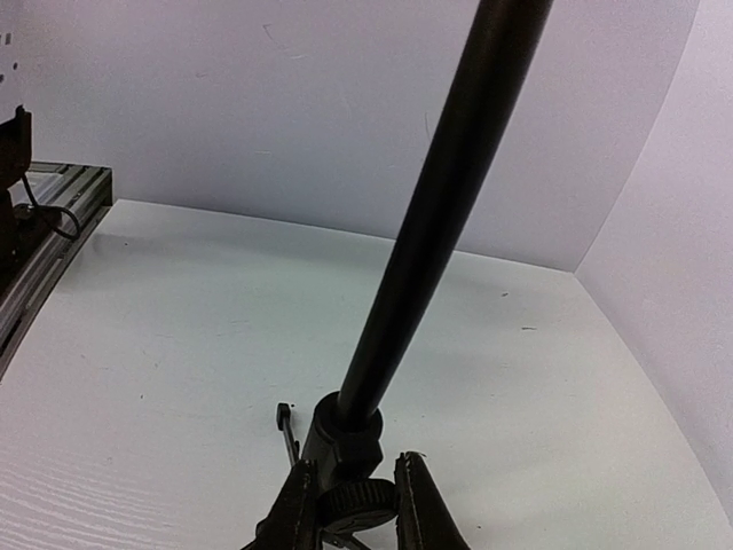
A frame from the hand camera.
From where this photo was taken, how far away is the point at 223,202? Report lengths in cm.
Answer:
48.1 cm
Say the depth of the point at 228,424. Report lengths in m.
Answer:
0.254 m
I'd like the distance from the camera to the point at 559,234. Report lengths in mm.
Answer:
576 mm
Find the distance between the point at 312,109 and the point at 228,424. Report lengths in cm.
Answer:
34.5 cm
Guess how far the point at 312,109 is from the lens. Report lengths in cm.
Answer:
42.6 cm
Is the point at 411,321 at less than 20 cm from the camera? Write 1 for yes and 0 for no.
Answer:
1
